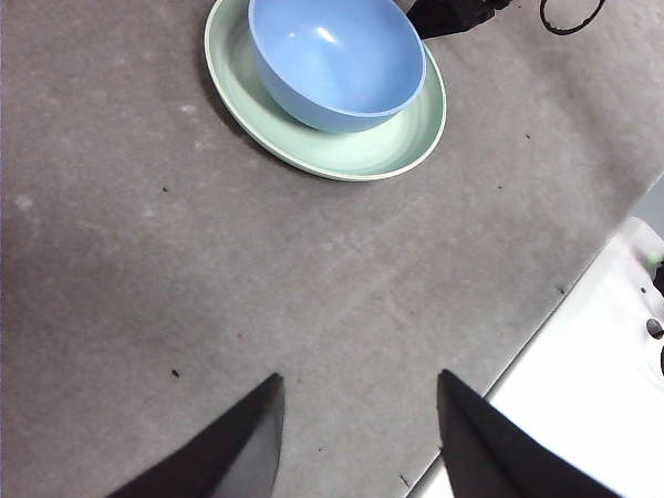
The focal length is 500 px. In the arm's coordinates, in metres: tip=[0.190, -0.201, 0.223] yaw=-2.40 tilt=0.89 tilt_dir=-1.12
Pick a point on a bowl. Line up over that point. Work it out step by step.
Bowl: pixel (332, 61)
Spot straight below the gripper: (248, 471)
Offset right in the picture ≈ 0.035 m
Offset up in the picture ≈ 0.323 m
Picture right, in the arm's axes = (cos(yaw), sin(yaw)) = (cos(-2.40), sin(-2.40)) = (-0.737, -0.675)
Picture up, in the arm's axes = (-sin(yaw), cos(yaw)) = (0.675, -0.737)
Move = offset right × picture right + offset up × picture up = 0.035 × (-0.737, -0.675) + 0.323 × (0.675, -0.737) = (0.192, -0.262) m
New position = tip + move = (0.190, -0.201) + (0.192, -0.262) = (0.382, -0.463) m
Distance to move = √(0.192² + (-0.262)²) = 0.325 m
Already lined up (within 0.02 m)? 0.325 ≥ 0.02, so no
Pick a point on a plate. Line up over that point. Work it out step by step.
Plate: pixel (376, 149)
Spot straight below the gripper: (248, 471)
Offset right in the picture ≈ 0.078 m
Offset up in the picture ≈ 0.247 m
Picture right, in the arm's axes = (cos(yaw), sin(yaw)) = (cos(-2.40), sin(-2.40)) = (-0.737, -0.675)
Picture up, in the arm's axes = (-sin(yaw), cos(yaw)) = (0.675, -0.737)
Move = offset right × picture right + offset up × picture up = 0.078 × (-0.737, -0.675) + 0.247 × (0.675, -0.737) = (0.109, -0.235) m
New position = tip + move = (0.190, -0.201) + (0.109, -0.235) = (0.299, -0.436) m
Distance to move = √(0.109² + (-0.235)²) = 0.259 m
Already lined up (within 0.02 m)? 0.259 ≥ 0.02, so no
